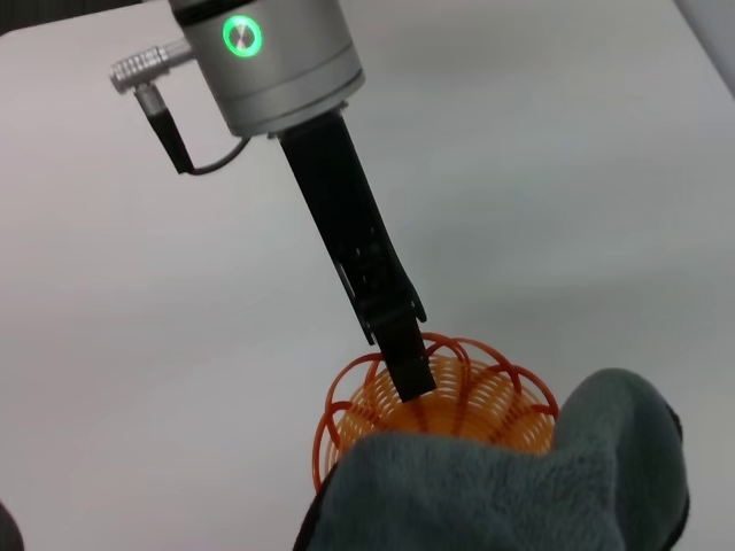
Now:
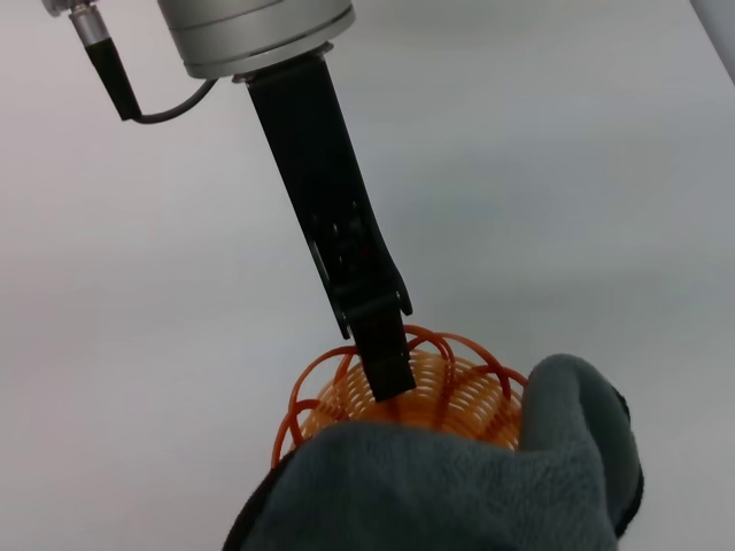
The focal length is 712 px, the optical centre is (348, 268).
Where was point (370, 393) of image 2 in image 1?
[397, 395]
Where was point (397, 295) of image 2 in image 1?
[412, 305]
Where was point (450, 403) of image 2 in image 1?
[469, 401]
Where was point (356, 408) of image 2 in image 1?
[385, 409]
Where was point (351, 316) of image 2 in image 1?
[375, 325]
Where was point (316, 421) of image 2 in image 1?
[350, 420]
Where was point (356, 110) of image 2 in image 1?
[374, 144]
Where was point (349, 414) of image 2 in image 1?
[379, 416]
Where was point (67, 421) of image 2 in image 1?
[128, 440]
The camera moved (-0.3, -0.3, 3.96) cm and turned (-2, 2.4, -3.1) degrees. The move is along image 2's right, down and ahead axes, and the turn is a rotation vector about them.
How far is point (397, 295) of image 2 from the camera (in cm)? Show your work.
Same point in image 1: (412, 305)
Lens distortion: small
With the camera's turn undone = (412, 305) rotated by (2, -2.4, 3.1) degrees = (381, 283)
Shift in x = 381 - 397 = -16 px
Pixels from centre = 381 - 348 = 33 px
Depth = (focal length × move right - pixels from centre × move ahead) / shift = (712 × (-0.3) - 33 × 3.96) / (-16) = (-213.6 - 130.68) / (-16) = -344.28 / (-16) = 21.5 cm
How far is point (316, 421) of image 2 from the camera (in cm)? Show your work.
Same point in image 1: (350, 420)
Lens distortion: small
With the camera's turn undone = (350, 420) rotated by (2, -2.4, 3.1) degrees = (313, 393)
Shift in y = 393 - 421 = -28 px
Pixels from centre = 393 - 268 = 125 px
Depth = (focal length × move down - pixels from centre × move ahead) / shift = (712 × (-0.3) - 125 × 3.96) / (-28) = (-213.6 - 495) / (-28) = -708.6 / (-28) = 25.3 cm
